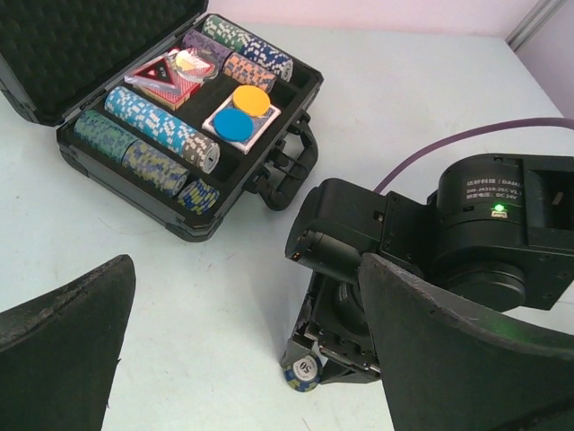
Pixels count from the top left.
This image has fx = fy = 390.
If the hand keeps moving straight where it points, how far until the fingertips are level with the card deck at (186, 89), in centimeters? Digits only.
35.9
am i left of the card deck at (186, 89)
Nope
